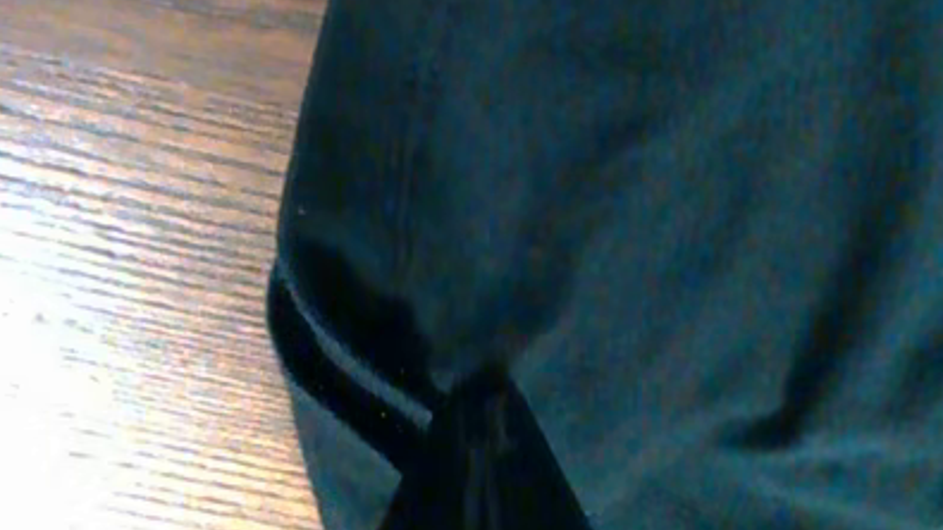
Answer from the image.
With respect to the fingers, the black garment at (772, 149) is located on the right.
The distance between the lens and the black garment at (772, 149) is 0.096 metres.
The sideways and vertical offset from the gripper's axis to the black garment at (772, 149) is 0.036 metres to the right and 0.030 metres up.
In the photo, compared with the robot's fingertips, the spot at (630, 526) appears lower.
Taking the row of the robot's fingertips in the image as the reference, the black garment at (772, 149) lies above it.
